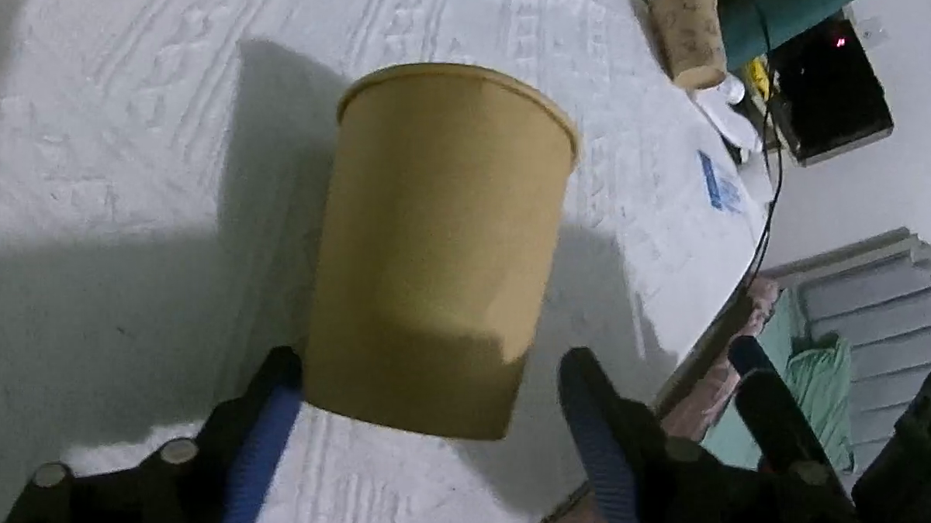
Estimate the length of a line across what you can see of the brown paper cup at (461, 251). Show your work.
Actual size ≈ 5.5 cm
Endpoints: (323, 231), (550, 265)
Apparent size = √((550 − 323)² + (265 − 231)²) = 230 px
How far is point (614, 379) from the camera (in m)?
0.22
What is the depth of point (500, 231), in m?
0.10
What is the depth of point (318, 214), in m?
0.14
